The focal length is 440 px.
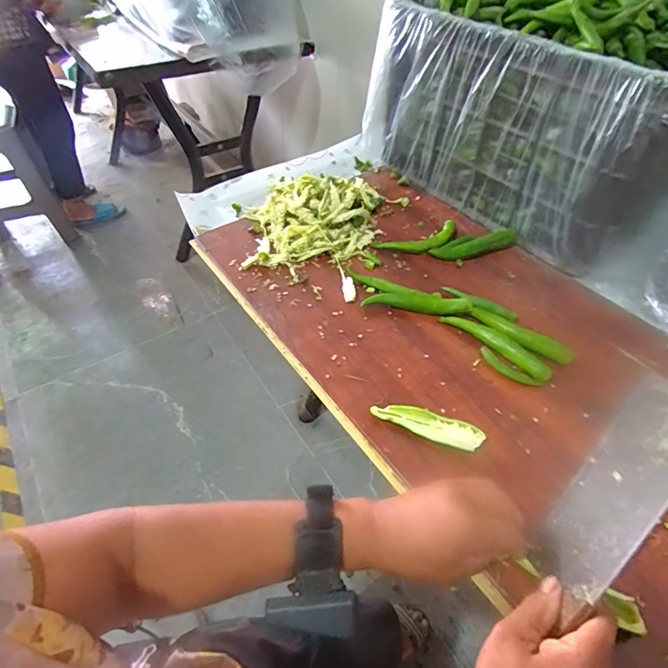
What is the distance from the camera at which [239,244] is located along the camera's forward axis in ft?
2.148

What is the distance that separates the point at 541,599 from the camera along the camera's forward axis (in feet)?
1.007

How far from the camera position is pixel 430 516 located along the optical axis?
1.148ft

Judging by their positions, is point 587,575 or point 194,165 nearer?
point 587,575

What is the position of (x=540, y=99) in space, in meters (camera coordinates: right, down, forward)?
(0.256, -0.291, 0.534)

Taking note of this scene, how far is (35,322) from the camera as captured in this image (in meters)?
1.493

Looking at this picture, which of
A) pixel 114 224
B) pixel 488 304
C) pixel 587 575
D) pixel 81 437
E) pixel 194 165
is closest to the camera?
pixel 587 575

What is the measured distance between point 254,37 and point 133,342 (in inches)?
39.09

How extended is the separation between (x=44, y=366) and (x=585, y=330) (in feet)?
4.898

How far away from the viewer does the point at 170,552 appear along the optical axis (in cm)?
31.8

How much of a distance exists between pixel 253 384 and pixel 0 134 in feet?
3.849

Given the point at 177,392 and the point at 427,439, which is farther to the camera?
the point at 177,392

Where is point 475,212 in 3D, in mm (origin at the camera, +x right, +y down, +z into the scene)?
(230, -198, 703)

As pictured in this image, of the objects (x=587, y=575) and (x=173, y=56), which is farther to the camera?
(x=173, y=56)

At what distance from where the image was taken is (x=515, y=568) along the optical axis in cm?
36.6

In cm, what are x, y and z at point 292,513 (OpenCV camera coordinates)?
(-3.3, 14.2, 35.1)

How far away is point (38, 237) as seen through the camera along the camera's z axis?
68.82 inches

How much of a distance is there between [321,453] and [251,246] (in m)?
0.745

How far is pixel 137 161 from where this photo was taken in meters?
2.077

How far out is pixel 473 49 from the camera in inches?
22.26

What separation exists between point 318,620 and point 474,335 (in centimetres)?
34.4

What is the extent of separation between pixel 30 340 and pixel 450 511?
151.5 centimetres

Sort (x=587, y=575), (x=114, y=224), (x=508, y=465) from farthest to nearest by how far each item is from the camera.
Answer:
(x=114, y=224) > (x=508, y=465) > (x=587, y=575)
